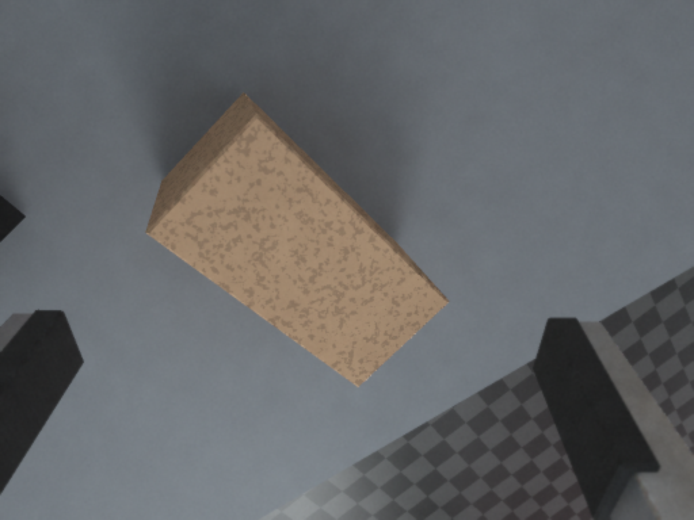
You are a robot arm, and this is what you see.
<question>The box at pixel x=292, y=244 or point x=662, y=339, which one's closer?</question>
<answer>The box at pixel x=292, y=244</answer>
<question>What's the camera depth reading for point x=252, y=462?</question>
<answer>25.0 cm</answer>
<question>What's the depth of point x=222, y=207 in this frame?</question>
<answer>13.8 cm</answer>
